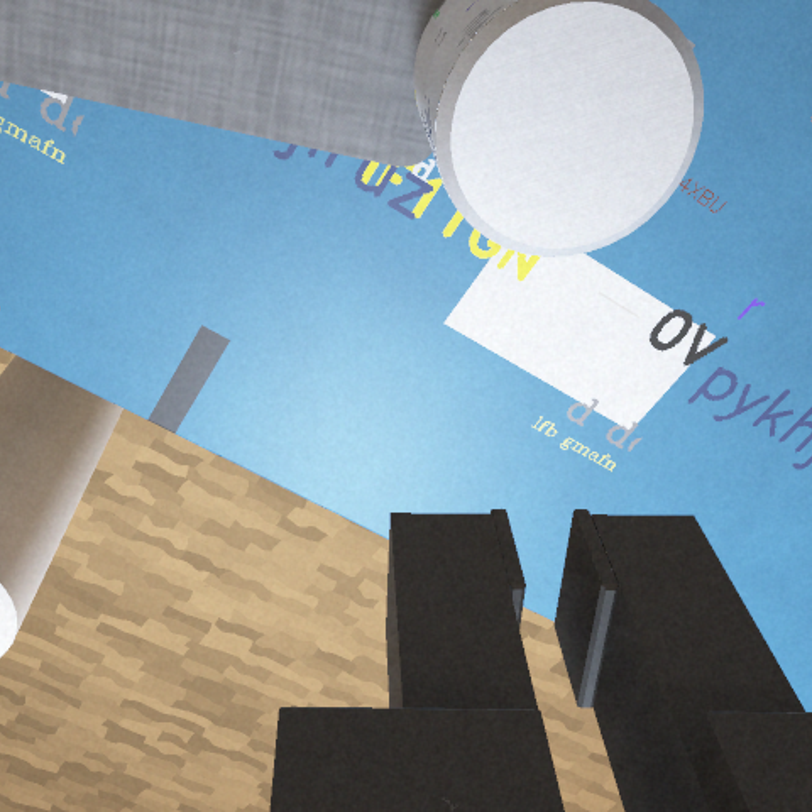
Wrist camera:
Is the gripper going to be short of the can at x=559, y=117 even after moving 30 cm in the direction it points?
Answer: No
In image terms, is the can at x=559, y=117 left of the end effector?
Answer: No
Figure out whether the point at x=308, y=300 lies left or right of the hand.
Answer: Easy: left.
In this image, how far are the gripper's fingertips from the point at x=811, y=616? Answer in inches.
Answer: Estimated at 17.1 in.
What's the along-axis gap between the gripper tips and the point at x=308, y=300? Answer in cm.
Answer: 26.8 cm from the fingertips.
